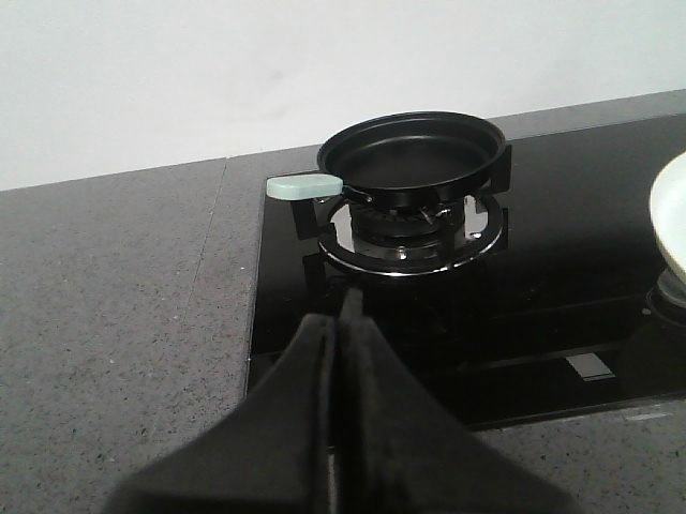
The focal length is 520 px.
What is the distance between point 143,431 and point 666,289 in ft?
1.22

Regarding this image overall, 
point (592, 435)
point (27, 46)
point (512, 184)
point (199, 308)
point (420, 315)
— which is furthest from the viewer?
point (27, 46)

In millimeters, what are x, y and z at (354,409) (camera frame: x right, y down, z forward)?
(2, 28, 85)

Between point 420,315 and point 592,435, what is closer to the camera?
point 592,435

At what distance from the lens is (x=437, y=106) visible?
748 mm

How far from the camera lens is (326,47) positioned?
692mm

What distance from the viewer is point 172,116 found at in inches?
28.35

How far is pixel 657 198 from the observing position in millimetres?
348

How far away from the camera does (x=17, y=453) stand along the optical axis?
13.57 inches

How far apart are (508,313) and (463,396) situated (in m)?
0.09

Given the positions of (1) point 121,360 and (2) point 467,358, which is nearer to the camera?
(2) point 467,358

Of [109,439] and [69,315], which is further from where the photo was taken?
[69,315]

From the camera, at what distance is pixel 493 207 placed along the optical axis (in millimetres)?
510

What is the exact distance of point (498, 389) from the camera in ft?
1.10

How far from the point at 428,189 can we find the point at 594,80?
0.49 metres

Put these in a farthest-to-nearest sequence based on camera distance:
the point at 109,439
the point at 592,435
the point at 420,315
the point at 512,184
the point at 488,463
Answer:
the point at 512,184, the point at 420,315, the point at 109,439, the point at 592,435, the point at 488,463

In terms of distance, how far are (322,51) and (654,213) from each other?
479 mm

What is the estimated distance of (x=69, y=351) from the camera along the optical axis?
0.43 m

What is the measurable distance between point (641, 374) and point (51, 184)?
750 millimetres

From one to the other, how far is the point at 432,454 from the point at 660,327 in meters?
0.37

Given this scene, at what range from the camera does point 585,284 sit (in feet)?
1.35

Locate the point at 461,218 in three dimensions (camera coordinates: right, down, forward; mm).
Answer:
(108, -13, 483)

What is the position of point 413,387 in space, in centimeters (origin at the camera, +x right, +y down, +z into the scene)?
(1.1, 2.4, 8.2)
